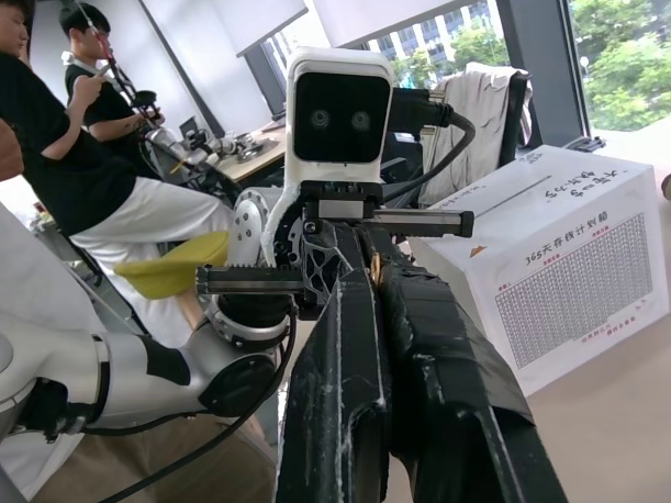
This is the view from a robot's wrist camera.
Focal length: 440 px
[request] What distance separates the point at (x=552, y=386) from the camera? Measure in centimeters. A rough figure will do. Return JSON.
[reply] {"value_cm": 36}
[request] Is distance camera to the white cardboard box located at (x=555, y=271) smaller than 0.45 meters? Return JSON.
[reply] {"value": true}
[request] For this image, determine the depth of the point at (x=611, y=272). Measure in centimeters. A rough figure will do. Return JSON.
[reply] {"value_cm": 33}
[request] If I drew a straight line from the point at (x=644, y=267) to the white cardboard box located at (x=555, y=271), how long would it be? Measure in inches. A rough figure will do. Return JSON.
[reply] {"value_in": 3}
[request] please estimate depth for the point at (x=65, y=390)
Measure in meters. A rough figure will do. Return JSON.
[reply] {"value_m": 0.26}
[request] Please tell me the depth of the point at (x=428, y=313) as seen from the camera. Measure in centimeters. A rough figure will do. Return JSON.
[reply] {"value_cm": 7}
